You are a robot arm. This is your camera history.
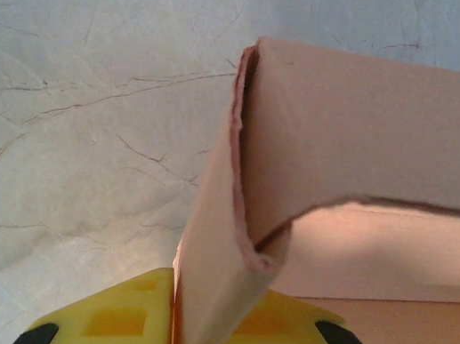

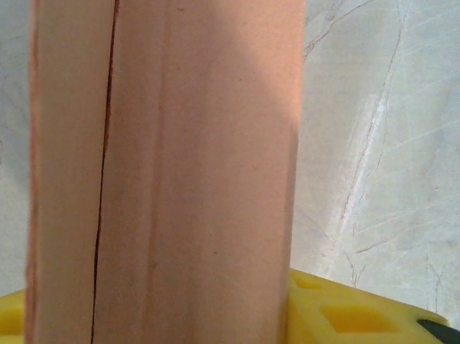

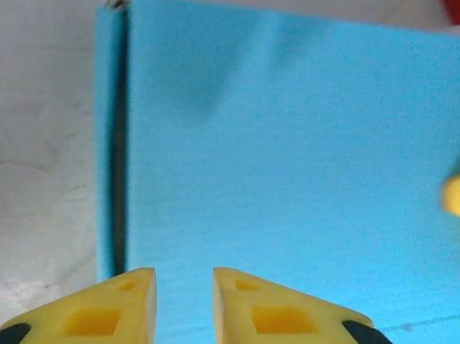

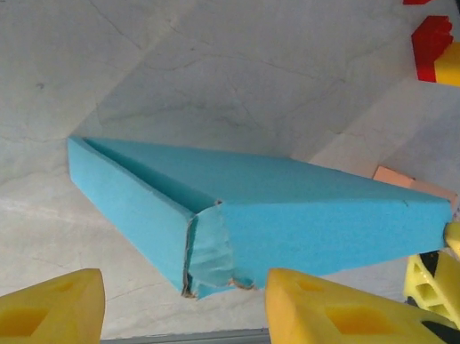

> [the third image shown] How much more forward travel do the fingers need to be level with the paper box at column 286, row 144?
about 0.038 m
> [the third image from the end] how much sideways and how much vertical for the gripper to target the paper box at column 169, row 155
0.003 m left, 0.042 m up
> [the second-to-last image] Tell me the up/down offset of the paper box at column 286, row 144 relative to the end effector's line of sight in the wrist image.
0.025 m up
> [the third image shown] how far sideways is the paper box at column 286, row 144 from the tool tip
0.034 m right
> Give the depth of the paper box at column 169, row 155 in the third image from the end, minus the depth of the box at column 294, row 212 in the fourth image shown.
-0.056 m
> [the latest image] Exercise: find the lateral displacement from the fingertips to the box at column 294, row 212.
0.039 m right
